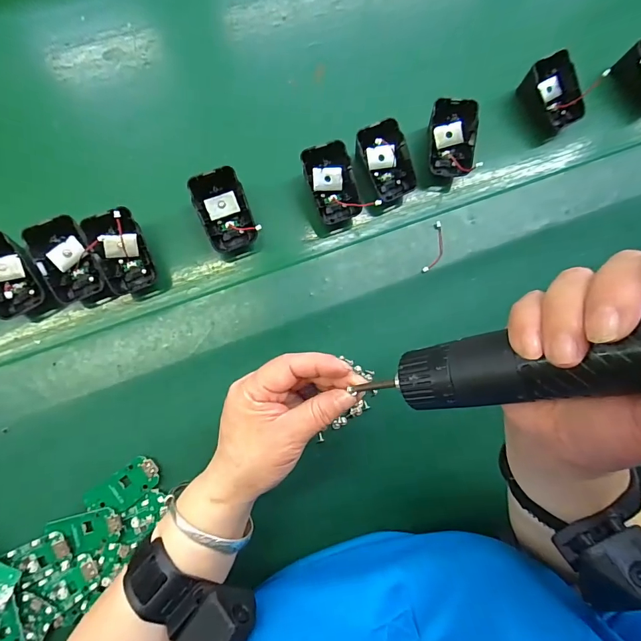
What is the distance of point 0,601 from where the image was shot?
30.6cm

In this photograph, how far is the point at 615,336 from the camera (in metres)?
0.141

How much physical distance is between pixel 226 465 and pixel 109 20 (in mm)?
530

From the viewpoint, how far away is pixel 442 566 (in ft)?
0.848

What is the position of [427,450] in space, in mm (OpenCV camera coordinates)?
(91, 111, 334)

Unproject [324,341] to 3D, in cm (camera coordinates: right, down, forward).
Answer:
(0.3, 1.9, 36.7)

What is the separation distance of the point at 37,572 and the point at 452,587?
0.324 meters

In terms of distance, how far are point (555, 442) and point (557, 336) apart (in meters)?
0.063

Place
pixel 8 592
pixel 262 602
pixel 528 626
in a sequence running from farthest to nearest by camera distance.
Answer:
pixel 8 592, pixel 262 602, pixel 528 626

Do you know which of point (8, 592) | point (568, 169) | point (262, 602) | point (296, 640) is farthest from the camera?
point (568, 169)

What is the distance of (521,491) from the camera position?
0.793ft

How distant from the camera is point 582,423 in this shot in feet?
0.555

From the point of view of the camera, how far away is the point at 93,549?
0.325m

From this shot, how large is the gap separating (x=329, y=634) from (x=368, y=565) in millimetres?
57

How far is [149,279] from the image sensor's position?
359 millimetres

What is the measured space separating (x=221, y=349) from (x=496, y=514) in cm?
26.3

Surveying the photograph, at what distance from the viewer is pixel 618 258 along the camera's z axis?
0.525ft

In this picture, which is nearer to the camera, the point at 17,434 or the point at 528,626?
the point at 528,626

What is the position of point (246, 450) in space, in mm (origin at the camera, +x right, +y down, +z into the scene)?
(-46, 82, 247)

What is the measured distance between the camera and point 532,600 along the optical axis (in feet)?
0.721

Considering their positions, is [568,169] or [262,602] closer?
[262,602]

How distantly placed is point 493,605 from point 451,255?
0.908 feet

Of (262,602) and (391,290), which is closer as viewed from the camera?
(262,602)
